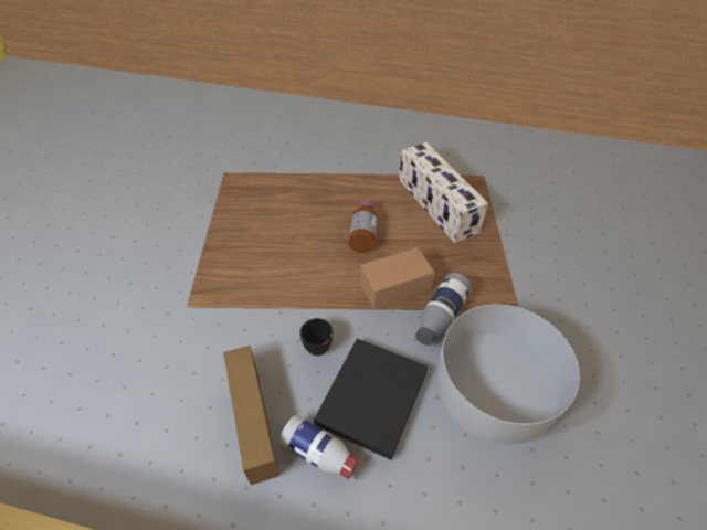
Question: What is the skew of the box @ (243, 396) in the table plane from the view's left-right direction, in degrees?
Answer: 72

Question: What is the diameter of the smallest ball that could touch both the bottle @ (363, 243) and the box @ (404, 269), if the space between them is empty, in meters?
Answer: 0.057

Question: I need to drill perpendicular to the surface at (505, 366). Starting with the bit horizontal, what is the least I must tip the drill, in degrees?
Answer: 90

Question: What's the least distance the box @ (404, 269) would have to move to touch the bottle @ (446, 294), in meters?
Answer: 0.014

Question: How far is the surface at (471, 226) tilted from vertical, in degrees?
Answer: 0

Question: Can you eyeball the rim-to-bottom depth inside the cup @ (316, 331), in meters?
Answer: 0.043

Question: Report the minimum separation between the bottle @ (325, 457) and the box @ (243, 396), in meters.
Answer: 0.009

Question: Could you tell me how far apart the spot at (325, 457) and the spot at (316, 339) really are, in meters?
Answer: 0.208

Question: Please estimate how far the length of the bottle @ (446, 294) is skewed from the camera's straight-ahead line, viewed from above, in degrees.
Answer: 32

